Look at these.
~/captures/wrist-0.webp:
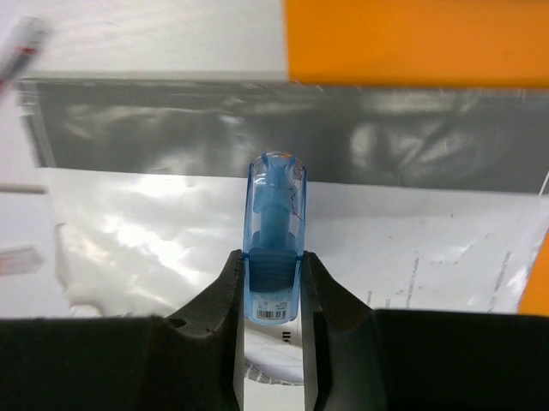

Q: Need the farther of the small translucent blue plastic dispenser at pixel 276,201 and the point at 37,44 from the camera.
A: the point at 37,44
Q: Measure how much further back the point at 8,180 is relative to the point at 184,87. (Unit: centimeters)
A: roughly 5.0 cm
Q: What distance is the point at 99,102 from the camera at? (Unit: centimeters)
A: roughly 16.0 cm
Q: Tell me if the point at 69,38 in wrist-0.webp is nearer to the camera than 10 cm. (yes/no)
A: no
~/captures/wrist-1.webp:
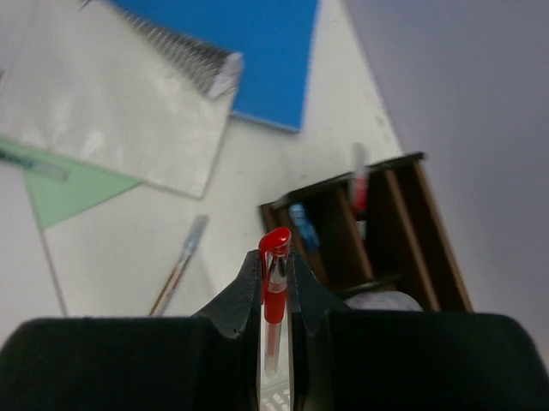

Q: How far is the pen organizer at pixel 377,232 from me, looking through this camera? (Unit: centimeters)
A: roughly 34.2 cm
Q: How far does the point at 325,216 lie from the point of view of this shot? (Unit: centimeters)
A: roughly 35.7 cm
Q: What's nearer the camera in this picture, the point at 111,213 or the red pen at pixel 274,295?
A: the red pen at pixel 274,295
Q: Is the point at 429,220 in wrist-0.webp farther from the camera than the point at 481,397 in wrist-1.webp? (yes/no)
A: yes
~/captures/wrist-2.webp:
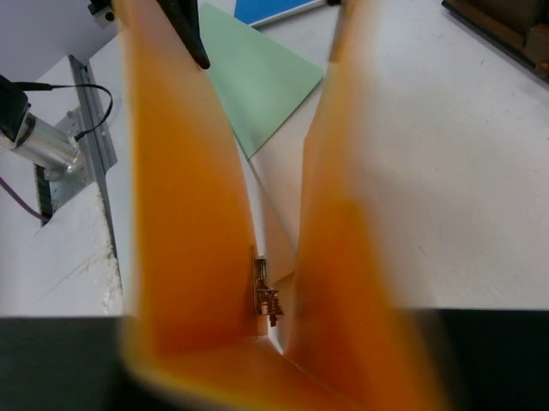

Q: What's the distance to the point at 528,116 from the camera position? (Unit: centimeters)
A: roughly 30.4 cm
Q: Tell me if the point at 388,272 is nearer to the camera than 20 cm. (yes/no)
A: no
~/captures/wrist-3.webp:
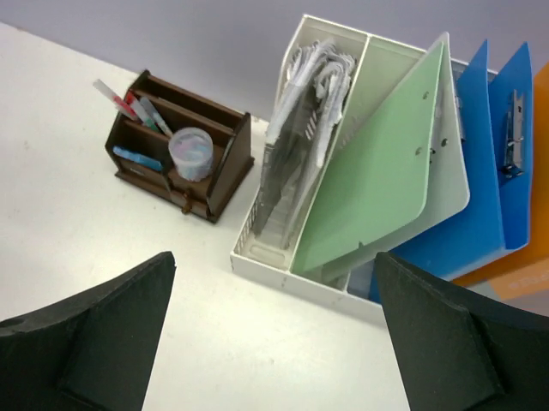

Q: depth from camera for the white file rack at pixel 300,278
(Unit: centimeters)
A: roughly 45.2 cm
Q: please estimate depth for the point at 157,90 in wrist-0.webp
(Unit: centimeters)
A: roughly 15.4 cm
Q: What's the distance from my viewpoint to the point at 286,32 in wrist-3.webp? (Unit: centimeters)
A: roughly 49.0 cm
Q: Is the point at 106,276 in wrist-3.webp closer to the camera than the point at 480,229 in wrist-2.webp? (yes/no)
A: no
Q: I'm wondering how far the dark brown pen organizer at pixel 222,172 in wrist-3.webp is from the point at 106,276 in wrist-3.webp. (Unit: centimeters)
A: roughly 24.1 cm
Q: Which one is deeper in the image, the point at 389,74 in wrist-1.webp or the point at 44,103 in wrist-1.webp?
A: the point at 389,74 in wrist-1.webp
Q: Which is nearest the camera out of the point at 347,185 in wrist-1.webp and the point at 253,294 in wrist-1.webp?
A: the point at 253,294 in wrist-1.webp
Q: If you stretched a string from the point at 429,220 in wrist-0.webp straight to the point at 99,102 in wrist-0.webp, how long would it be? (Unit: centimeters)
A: roughly 16.8 cm
